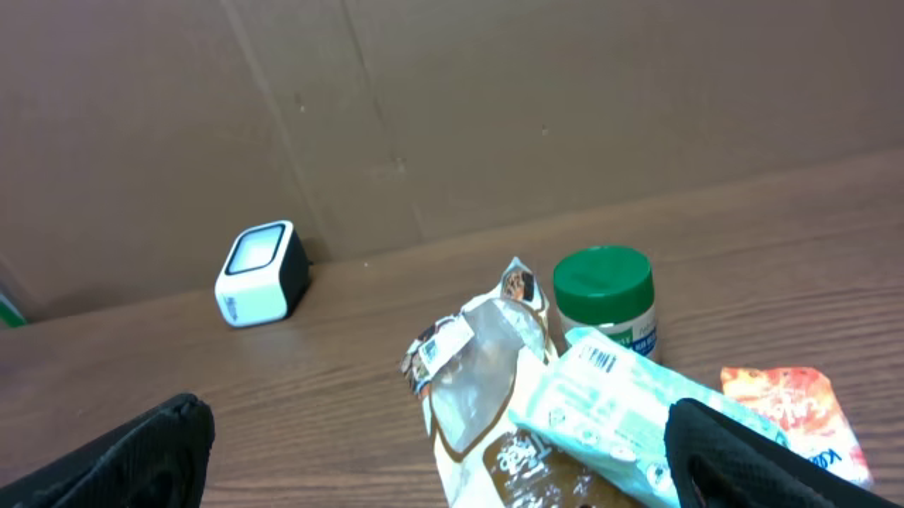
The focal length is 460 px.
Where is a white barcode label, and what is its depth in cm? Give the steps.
Position in the image: (454, 336)
Edges: (424, 363), (466, 324)
Size in the image = √((466 - 424)² + (363 - 324)²) = 57 px
Physical size ≈ 4.7 cm
Depth = focal length × physical size / size in the image = 460 × 4.7 / 57 = 37.9 cm
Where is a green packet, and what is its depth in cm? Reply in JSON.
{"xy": [603, 397], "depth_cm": 24.8}
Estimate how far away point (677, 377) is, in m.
0.249
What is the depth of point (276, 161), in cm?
64.4
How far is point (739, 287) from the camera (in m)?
0.386
